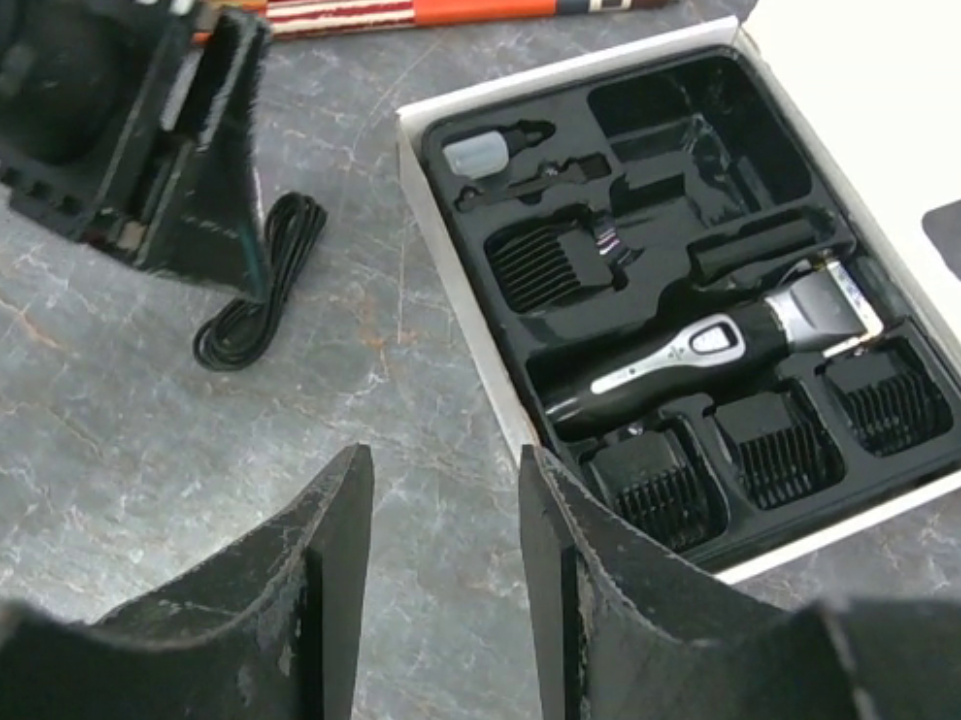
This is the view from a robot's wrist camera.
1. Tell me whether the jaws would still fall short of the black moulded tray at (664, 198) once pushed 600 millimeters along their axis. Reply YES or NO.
NO
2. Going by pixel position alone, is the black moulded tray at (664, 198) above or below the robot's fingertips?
above
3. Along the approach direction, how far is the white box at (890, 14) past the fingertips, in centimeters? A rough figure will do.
34 centimeters
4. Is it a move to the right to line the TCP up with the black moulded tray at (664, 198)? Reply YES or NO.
YES
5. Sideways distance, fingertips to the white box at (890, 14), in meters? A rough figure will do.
0.25 meters to the right
